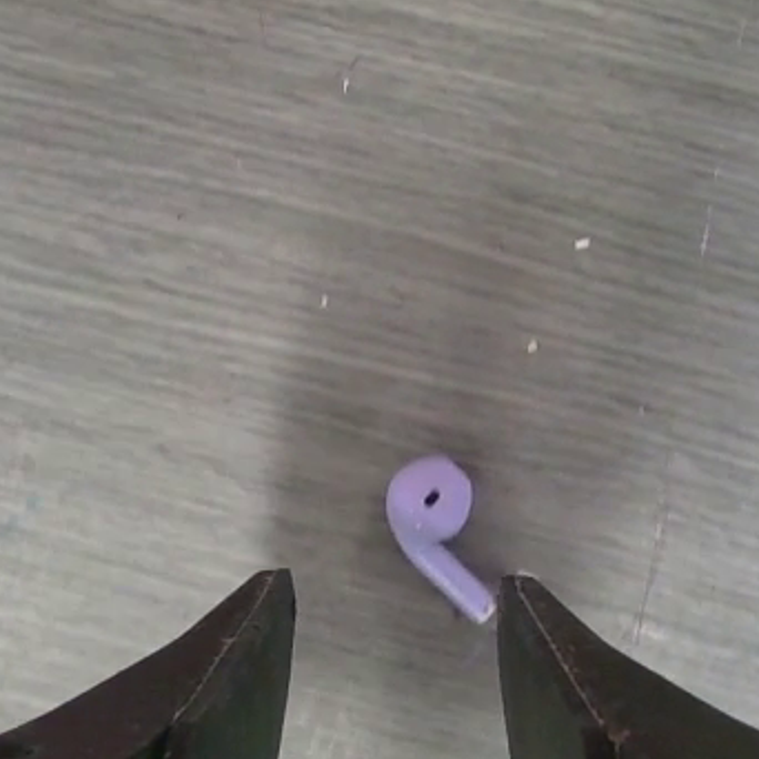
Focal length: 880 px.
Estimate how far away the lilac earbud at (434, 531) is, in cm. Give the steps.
True size ≈ 2.7 cm
Opposite edges: (421, 460), (448, 599)
Size in the image = √((448 − 421)² + (599 − 460)²) = 142 px
Distance = focal length × true size ÷ size in the image = 880 × 2.7 ÷ 142 = 16.7 cm
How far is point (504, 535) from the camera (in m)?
0.170
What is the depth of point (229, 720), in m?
0.099
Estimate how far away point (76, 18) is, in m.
0.163
